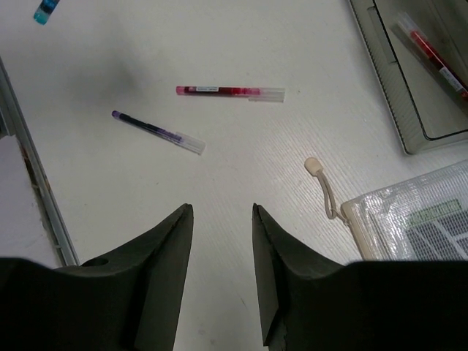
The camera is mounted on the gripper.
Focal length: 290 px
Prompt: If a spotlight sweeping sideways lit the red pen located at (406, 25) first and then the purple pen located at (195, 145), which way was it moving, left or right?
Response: left

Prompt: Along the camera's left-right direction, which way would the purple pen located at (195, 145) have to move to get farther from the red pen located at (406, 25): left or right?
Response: left

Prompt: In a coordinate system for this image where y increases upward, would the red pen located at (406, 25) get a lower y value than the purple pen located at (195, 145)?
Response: no

